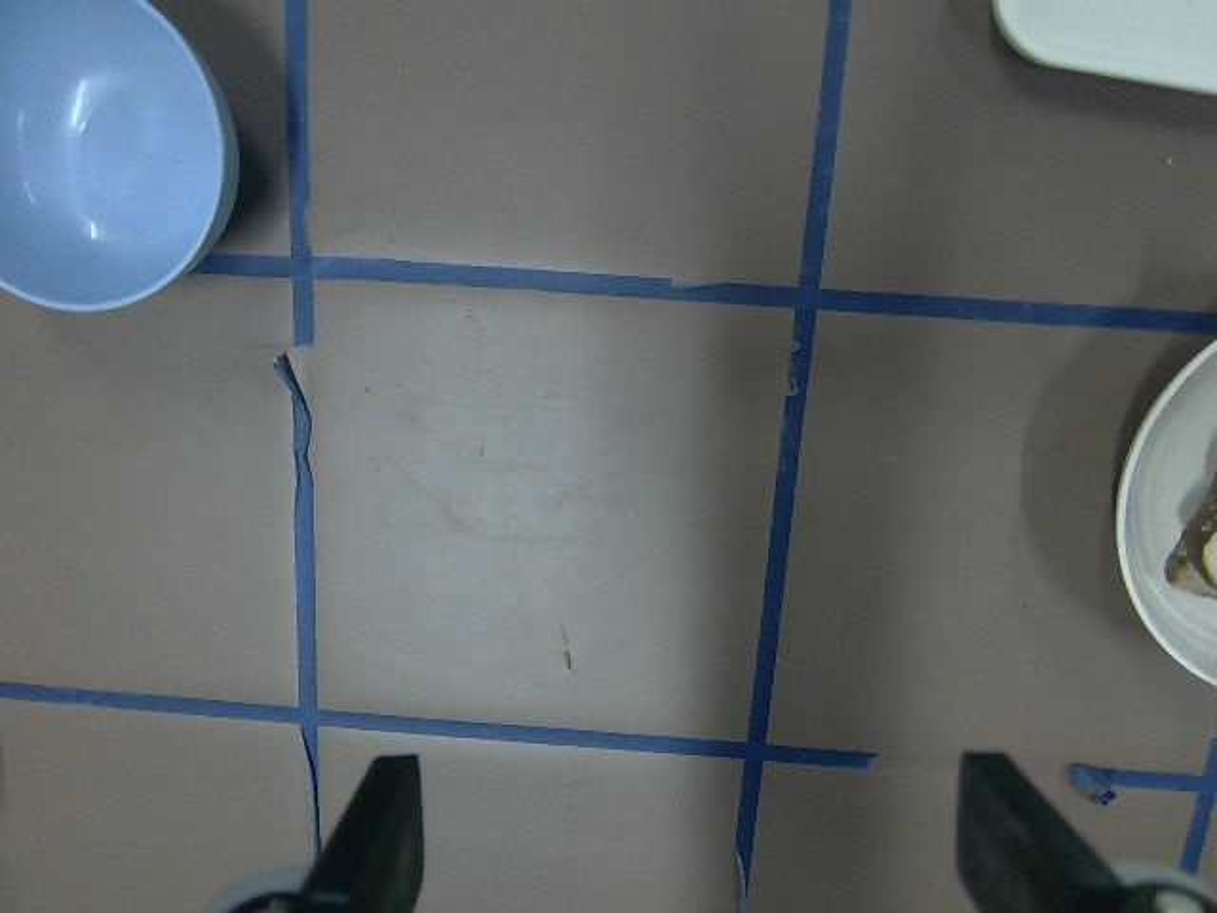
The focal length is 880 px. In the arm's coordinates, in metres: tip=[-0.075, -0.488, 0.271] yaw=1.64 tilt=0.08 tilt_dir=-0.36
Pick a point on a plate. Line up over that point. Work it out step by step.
Plate: at (1172, 455)
Where the gripper would land: (662, 469)
Offset right in the image ≈ 0.242 m
Offset up in the image ≈ 0.004 m
Image right, in the arm's axes = (cos(yaw), sin(yaw)) = (cos(1.64), sin(1.64)) = (-0.069, 0.998)
Image up, in the arm's axes = (-sin(yaw), cos(yaw)) = (-0.998, -0.069)
Move = offset right * image right + offset up * image up = 0.242 * (-0.069, 0.998) + 0.004 * (-0.998, -0.069) = (-0.021, 0.241) m
Goal = tip + move = (-0.075, -0.488) + (-0.021, 0.241) = (-0.096, -0.247) m
Length of the move = sqrt((-0.021)^2 + 0.241^2) = 0.242 m
Lined up to begin with (within 0.02 m)? 0.242 >= 0.02, so no
